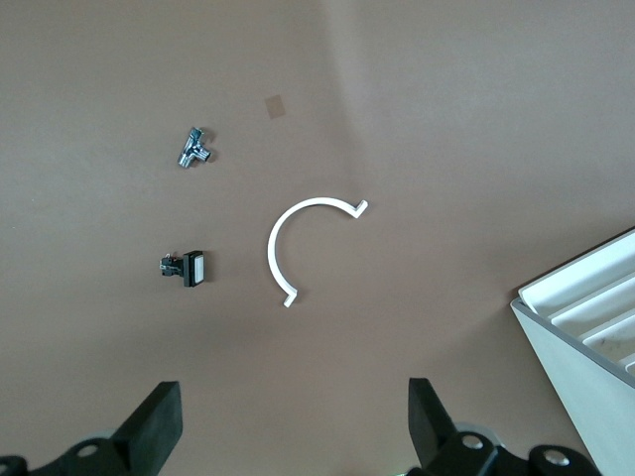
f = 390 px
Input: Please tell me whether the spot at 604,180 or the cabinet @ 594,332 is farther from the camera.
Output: spot at 604,180
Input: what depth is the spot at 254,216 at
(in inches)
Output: 23.0
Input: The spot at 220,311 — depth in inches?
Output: 24.0
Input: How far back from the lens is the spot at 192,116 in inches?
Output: 22.0
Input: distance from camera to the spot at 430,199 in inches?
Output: 22.8
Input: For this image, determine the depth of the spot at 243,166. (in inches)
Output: 22.5
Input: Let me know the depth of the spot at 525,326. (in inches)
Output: 23.5
